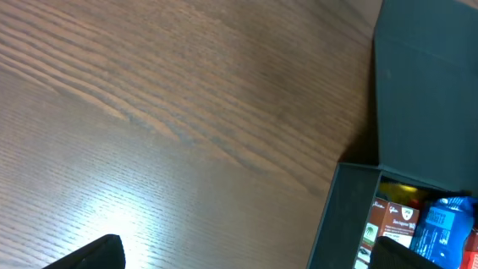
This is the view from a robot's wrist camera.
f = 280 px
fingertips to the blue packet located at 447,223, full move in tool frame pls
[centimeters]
right 19.8 cm; down 10.7 cm; forward 13.8 cm
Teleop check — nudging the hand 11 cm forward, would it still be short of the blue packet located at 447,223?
yes
